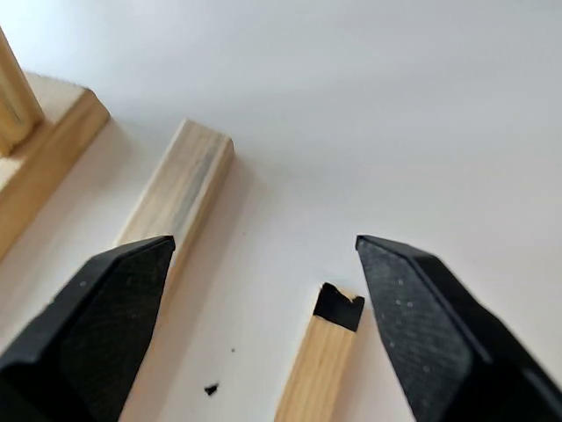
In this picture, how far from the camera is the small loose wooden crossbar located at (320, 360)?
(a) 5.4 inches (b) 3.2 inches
(a) 5.4 inches
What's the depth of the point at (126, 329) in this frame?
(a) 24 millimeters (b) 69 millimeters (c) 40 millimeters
(b) 69 millimeters
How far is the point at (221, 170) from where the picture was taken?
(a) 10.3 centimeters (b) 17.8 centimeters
(b) 17.8 centimeters
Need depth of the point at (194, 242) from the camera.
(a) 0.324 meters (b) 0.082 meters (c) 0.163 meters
(c) 0.163 meters
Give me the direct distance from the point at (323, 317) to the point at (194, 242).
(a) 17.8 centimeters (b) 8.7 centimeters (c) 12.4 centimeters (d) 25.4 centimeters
(b) 8.7 centimeters
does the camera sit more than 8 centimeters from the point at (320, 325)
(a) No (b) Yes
(b) Yes
